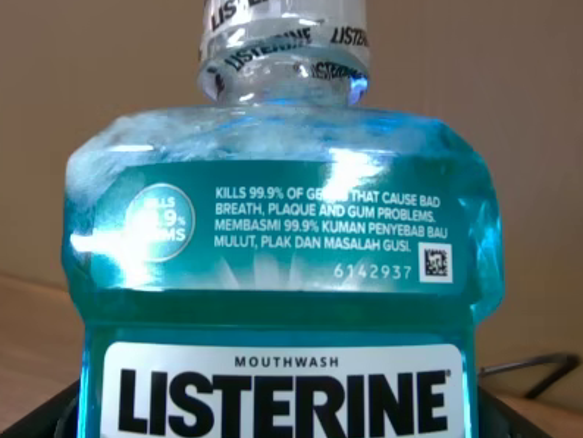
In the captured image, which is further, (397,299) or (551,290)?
(551,290)

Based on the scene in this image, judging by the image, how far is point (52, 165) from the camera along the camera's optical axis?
438 millimetres

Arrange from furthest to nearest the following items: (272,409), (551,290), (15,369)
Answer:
(15,369) > (551,290) > (272,409)

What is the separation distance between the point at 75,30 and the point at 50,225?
0.778ft

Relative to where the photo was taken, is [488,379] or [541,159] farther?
[488,379]

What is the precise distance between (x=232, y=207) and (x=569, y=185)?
9.77 inches

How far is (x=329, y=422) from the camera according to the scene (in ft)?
0.216

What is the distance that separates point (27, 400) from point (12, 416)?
0.017 m

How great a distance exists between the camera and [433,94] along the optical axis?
26.0 cm

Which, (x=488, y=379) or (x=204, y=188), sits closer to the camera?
(x=204, y=188)

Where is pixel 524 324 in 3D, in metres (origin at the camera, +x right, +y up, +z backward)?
(0.156, -0.070, -0.320)

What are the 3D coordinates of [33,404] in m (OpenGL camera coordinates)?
(-0.233, -0.168, -0.420)

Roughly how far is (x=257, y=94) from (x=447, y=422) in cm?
6.1

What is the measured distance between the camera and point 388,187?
0.070m

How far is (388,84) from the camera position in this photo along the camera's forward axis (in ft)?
0.877

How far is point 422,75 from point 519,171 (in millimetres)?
75

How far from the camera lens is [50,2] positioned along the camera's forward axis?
12.93 inches

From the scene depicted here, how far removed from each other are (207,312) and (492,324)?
0.312 metres

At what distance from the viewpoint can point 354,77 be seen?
0.084 metres

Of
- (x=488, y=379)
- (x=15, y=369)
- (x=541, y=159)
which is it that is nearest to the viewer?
(x=541, y=159)

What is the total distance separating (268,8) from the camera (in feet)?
0.268

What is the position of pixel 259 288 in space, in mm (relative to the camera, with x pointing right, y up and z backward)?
(-4, -10, -66)

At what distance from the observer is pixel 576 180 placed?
25.5cm
